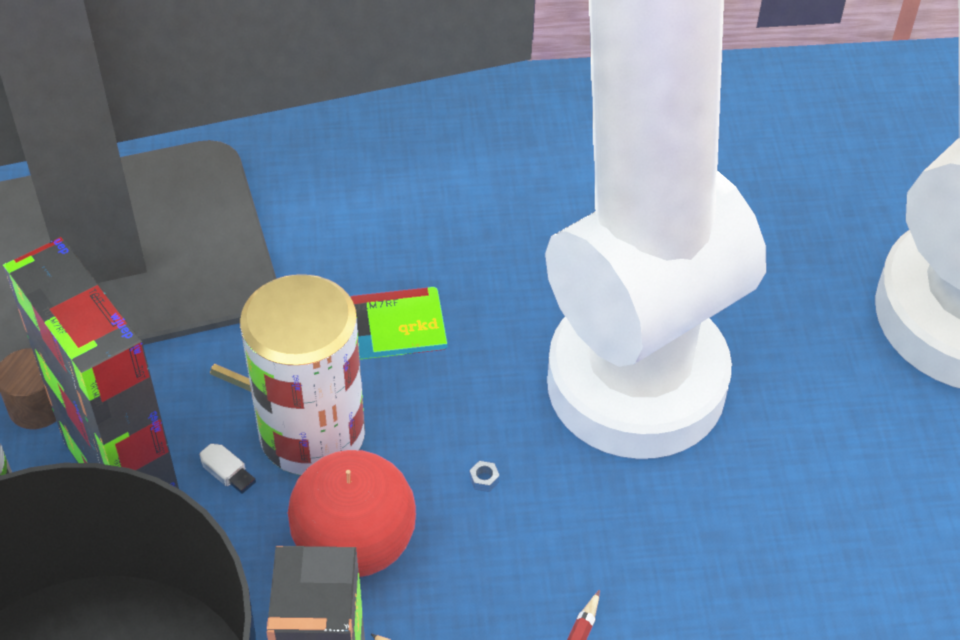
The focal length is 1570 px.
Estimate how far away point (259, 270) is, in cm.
106.2
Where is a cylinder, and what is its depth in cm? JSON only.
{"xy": [25, 391], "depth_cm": 96.3}
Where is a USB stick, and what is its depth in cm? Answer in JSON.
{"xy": [226, 467], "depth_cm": 96.3}
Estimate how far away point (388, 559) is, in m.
0.898
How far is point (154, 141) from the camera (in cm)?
115.1
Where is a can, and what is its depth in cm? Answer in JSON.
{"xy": [303, 370], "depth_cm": 88.2}
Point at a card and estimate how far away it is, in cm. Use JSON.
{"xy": [399, 323], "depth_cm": 104.6}
